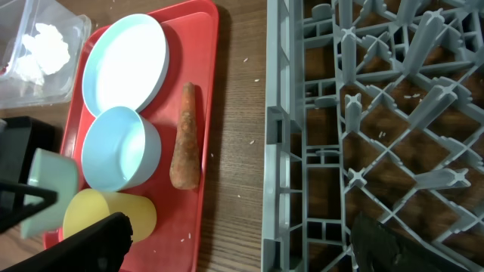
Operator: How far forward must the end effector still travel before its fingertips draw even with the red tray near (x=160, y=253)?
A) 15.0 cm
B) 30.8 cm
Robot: A)
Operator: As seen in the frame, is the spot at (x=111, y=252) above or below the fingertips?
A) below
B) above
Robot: A)
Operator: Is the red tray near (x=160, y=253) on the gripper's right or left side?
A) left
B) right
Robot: A)
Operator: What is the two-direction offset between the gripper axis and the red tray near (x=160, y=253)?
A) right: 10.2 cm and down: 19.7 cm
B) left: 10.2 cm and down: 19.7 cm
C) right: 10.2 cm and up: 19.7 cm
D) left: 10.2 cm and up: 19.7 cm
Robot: B)
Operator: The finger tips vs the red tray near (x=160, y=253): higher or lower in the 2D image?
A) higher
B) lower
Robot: A)
